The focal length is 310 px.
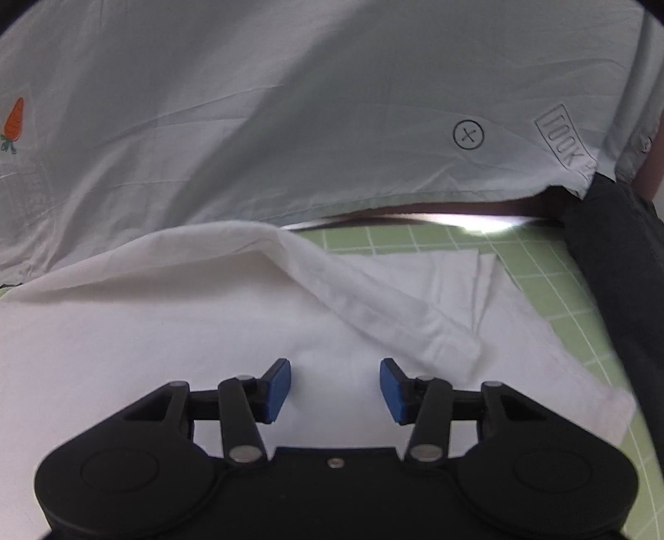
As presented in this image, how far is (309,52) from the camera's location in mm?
162

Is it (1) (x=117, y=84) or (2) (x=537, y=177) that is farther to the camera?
(2) (x=537, y=177)

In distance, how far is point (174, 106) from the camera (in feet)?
0.599

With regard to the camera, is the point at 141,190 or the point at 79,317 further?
the point at 141,190

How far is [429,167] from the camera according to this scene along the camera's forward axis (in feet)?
0.785

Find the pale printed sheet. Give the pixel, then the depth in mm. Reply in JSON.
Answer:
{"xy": [291, 104], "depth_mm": 191}

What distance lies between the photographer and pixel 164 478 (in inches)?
1.69

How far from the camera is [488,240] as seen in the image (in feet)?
0.867

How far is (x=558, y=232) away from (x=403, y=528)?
346 millimetres

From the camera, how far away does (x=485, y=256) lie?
0.238 m

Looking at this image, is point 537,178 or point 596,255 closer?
point 596,255

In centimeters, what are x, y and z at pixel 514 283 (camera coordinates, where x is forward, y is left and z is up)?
(22.1, -14.1, 0.4)

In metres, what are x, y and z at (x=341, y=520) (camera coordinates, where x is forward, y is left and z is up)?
(0.040, 0.000, -0.037)

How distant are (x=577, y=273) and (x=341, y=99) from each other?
26.2 centimetres

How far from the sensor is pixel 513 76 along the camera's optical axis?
0.176 meters

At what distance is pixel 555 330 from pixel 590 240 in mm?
92

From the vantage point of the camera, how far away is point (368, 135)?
0.218 meters

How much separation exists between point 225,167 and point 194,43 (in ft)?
0.344
